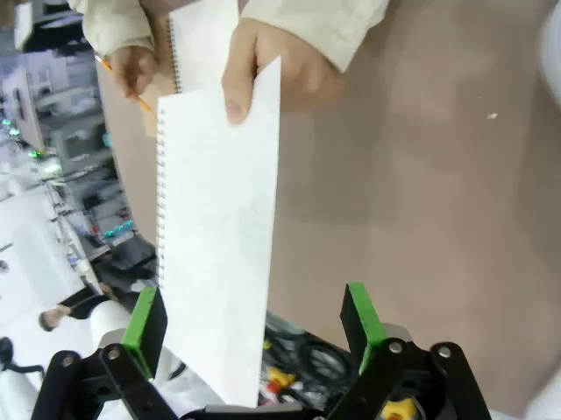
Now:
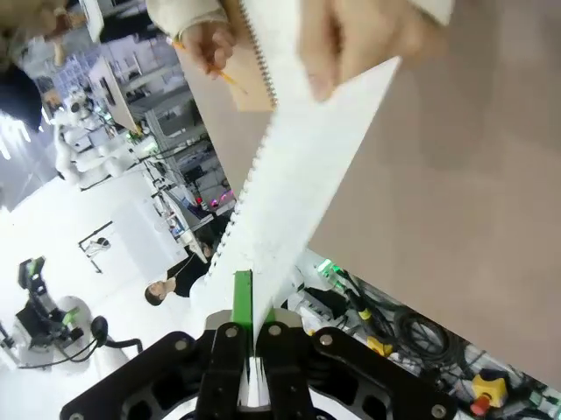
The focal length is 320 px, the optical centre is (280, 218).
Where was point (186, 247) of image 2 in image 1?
[82, 276]
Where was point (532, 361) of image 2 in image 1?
hidden
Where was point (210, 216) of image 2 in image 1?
[106, 247]
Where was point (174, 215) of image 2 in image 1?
[72, 243]
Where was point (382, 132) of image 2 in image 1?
[286, 166]
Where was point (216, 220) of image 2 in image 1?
[111, 251]
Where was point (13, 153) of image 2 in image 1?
out of view
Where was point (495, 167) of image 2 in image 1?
[390, 199]
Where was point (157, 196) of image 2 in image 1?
[56, 221]
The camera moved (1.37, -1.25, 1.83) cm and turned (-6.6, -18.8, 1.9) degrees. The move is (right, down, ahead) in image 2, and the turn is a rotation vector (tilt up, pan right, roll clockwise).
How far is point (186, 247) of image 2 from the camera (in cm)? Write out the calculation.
In image 1: (82, 276)
Lens distortion: too large to triangulate
Estimated depth ≈ 249.4 cm
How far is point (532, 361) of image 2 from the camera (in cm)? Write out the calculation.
In image 1: hidden, so can't triangulate
Estimated depth ≈ 29.0 cm
